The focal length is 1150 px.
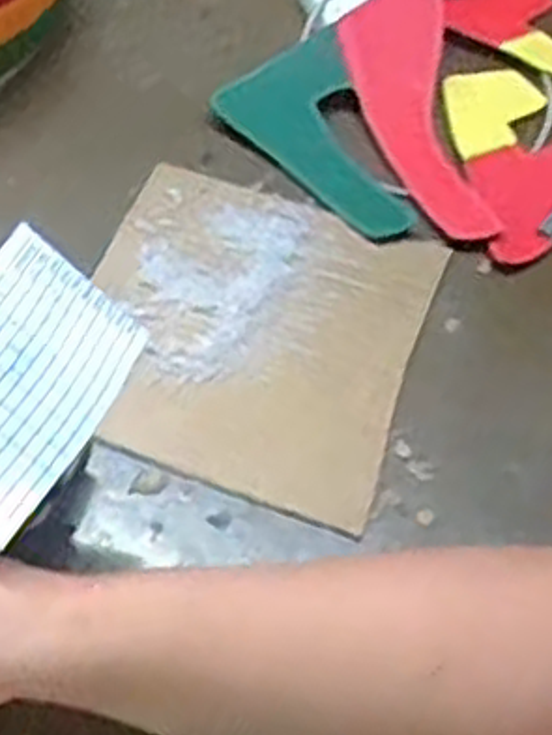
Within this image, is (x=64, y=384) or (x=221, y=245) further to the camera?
(x=221, y=245)

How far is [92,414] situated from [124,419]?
126 millimetres

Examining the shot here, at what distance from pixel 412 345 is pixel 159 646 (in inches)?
9.08

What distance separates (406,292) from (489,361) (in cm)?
5.4

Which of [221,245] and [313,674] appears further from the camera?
[221,245]

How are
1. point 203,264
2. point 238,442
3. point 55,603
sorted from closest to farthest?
point 55,603 → point 238,442 → point 203,264

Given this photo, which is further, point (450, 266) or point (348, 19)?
point (348, 19)

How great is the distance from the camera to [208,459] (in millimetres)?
501

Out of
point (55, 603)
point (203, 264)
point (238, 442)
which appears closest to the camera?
point (55, 603)

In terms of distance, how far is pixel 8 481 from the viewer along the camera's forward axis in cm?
36.6

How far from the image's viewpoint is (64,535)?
1.547ft

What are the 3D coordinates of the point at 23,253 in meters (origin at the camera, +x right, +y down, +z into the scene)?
(-0.088, -0.040, 0.392)

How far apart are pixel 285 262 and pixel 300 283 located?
1.4cm

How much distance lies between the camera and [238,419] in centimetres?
51.5

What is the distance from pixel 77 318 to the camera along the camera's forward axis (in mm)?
397

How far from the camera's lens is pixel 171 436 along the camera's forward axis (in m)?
0.505

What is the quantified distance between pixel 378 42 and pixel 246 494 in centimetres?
29.6

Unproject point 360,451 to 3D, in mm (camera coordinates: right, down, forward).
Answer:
(37, 37, 512)

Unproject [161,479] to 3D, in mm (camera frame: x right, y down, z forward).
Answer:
(-49, 48, 491)

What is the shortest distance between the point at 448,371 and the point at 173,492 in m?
0.144

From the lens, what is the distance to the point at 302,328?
0.551m

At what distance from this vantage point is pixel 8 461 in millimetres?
366

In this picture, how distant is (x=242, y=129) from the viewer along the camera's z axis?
622 millimetres
